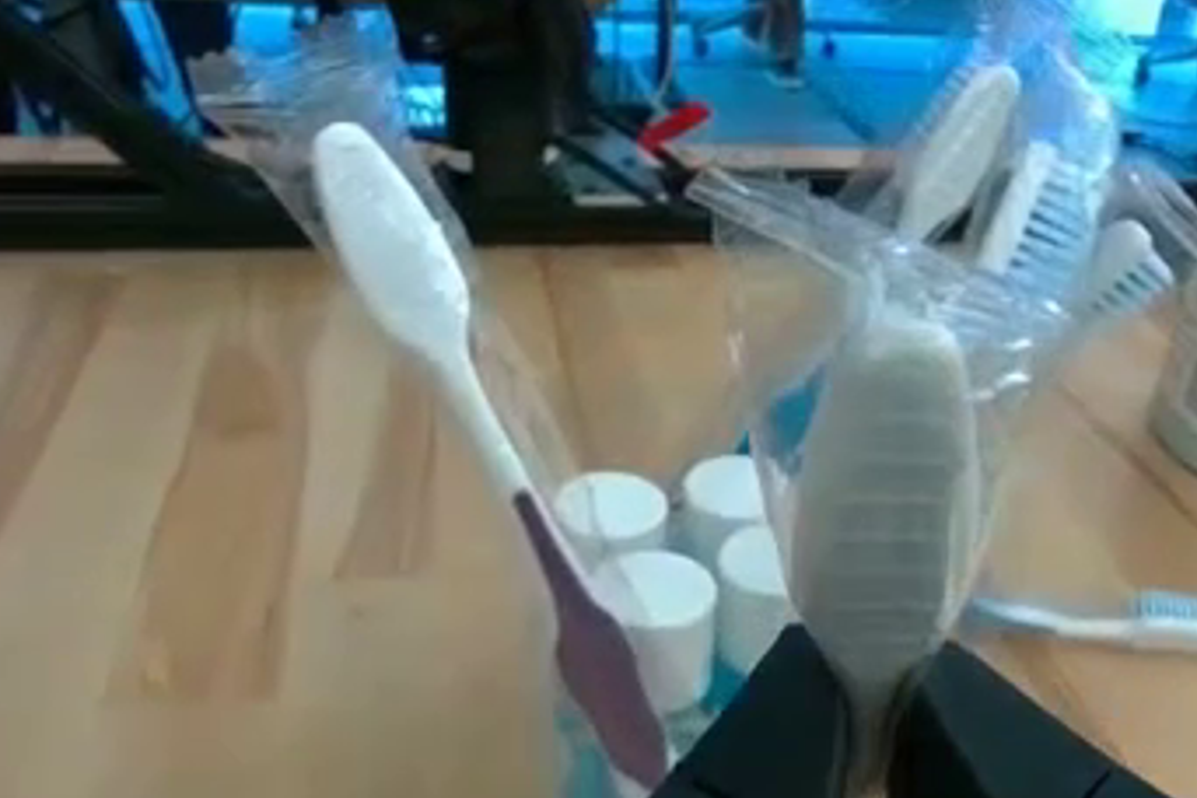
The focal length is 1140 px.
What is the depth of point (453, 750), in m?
0.290
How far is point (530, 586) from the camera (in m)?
0.351
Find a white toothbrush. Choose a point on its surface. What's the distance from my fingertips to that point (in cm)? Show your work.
Where the fingertips would meet: pixel (882, 684), depth ≈ 10.9 cm
White toothbrush: pixel (890, 463), depth ≈ 8.7 cm
Ahead = object depth - fingertip depth = 8.7 - 10.9 = -2.2 cm
Right of the fingertips ≈ -0.2 cm
Down from the fingertips ≈ -2.0 cm
Distance = sqrt(ahead^2 + right^2 + down^2) = sqrt((-2.2)^2 + (-0.2)^2 + (-2.0)^2) = 3.0 cm
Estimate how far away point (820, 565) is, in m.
0.092
